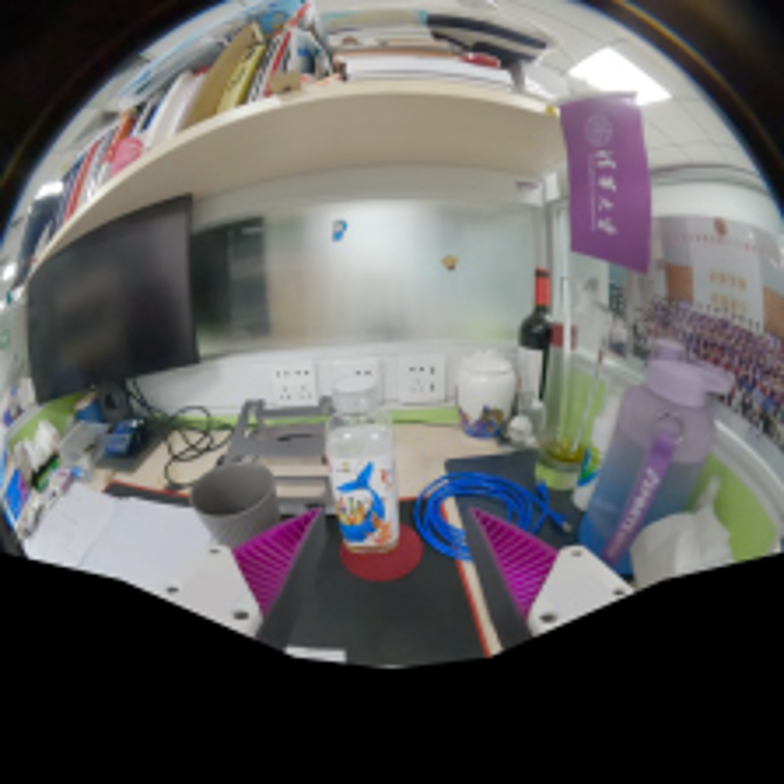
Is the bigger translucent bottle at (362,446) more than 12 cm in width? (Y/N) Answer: N.
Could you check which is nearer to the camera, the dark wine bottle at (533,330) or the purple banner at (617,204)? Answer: purple banner
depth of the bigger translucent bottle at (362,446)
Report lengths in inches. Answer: 9.3
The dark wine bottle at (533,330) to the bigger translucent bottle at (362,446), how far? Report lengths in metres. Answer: 0.370
